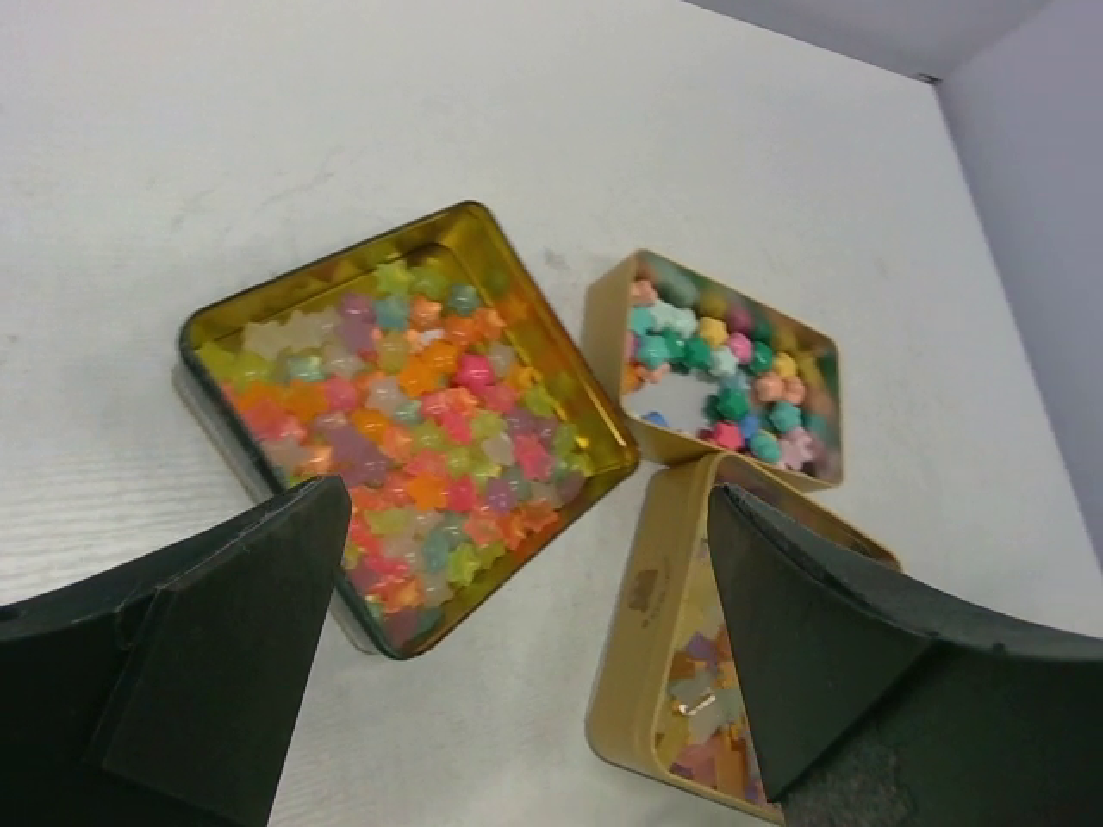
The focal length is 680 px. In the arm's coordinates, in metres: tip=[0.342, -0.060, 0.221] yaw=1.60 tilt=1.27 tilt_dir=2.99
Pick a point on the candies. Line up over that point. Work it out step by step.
Candies: at (423, 414)
Going straight down, the gripper lands at: (321, 581)
Offset right in the image ≈ 0.040 m
Offset up in the image ≈ 0.088 m
Image right, in the arm's axes = (cos(yaw), sin(yaw)) = (cos(1.60), sin(1.60)) = (-0.029, 1.000)
Image up, in the arm's axes = (-sin(yaw), cos(yaw)) = (-1.000, -0.029)
Move = offset right × image right + offset up × image up = 0.040 × (-0.029, 1.000) + 0.088 × (-1.000, -0.029) = (-0.089, 0.037) m
Goal = tip + move = (0.342, -0.060) + (-0.089, 0.037) = (0.253, -0.023) m
Length of the move = √((-0.089)² + 0.037²) = 0.096 m
Lined up already (within 0.02 m)? 0.096 ≥ 0.02, so no
